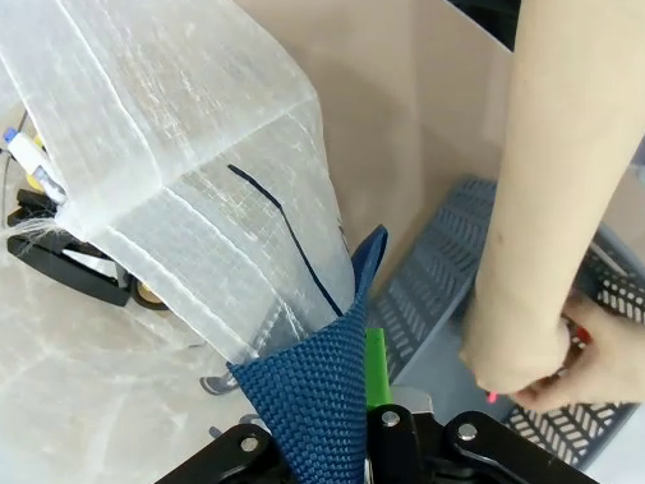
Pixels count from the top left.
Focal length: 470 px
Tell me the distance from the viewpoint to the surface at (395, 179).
37.9 cm
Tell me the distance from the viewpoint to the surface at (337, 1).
35.3 cm
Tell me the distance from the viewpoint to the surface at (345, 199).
38.3 cm
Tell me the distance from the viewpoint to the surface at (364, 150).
37.4 cm
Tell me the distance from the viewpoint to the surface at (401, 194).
38.2 cm
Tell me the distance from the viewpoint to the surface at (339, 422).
9.4 cm
